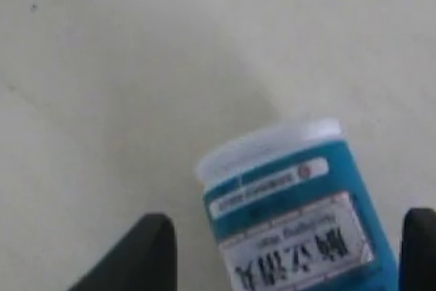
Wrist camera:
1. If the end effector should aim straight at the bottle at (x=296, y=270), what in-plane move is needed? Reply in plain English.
Adjust 0.001 m to the right and 0.011 m down.
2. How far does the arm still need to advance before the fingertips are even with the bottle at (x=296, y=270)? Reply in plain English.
About 0.011 m along the axis.
